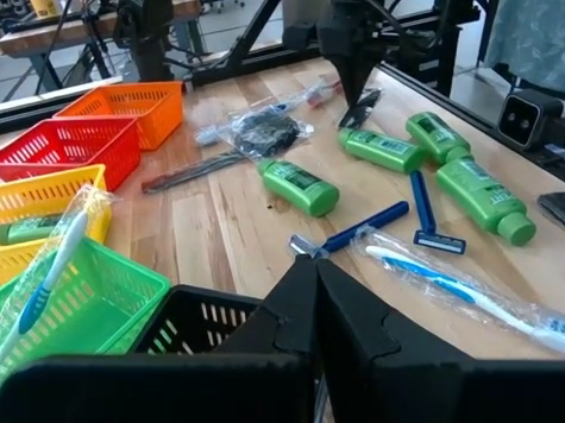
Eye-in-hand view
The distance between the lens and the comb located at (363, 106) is 21.2 inches.
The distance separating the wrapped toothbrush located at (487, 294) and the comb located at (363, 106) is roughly 13.3 inches.
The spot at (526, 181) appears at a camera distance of 14.6 inches.
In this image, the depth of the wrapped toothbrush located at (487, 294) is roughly 10.7 inches.
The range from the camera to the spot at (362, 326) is 2.6 inches.
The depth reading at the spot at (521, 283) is 11.1 inches.
